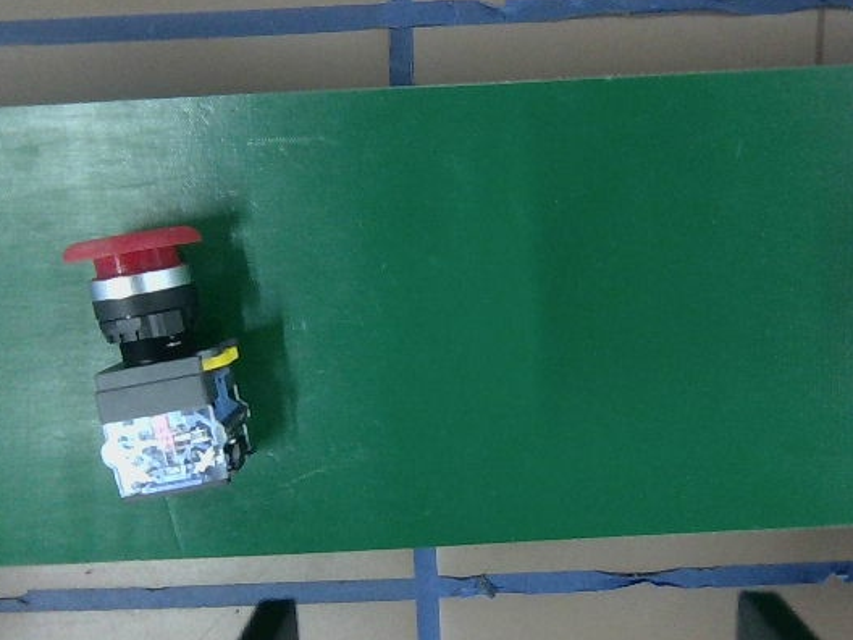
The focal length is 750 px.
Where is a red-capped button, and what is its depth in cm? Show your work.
Position in the image: (136, 252)
Edges: (130, 233), (136, 274)
Size in the image = sqrt((136 - 130)**2 + (274 - 233)**2) = 41 px
Real size ~ 1.3 cm
Depth = focal length * real size / size in the image = 750 * 1.3 / 41 = 23.8 cm
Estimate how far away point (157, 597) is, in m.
0.330
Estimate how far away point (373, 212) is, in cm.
24.1
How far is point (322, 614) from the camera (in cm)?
33.2
